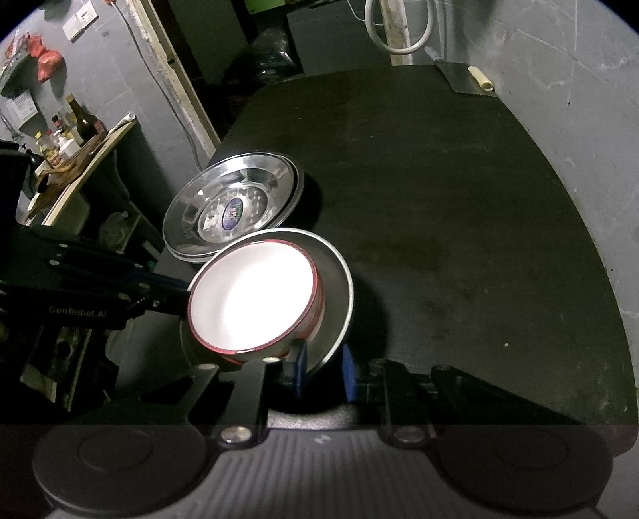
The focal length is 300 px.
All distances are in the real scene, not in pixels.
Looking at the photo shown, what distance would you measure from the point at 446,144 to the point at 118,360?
4.091 ft

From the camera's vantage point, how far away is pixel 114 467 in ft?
0.124

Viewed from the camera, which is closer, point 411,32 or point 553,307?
point 553,307

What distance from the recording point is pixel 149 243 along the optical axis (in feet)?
4.178

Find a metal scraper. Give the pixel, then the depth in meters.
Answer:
[465,78], 0.418 meters

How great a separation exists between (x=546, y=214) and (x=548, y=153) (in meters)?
0.117

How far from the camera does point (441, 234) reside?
254 millimetres

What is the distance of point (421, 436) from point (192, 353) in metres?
0.155

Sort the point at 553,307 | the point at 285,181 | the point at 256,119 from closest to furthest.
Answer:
the point at 553,307 → the point at 285,181 → the point at 256,119

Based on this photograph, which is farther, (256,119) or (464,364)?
(256,119)

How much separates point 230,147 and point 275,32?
162.3cm

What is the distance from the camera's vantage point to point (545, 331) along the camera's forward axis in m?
0.183

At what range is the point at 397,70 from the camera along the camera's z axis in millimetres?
490

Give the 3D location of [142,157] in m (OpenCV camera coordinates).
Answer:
(-0.766, -0.518, 1.004)

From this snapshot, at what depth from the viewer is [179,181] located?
1134mm

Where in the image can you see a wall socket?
[81, 20]

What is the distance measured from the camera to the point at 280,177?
0.311 m

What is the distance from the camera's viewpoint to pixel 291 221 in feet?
1.007

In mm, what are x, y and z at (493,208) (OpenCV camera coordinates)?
(168, -71, 255)
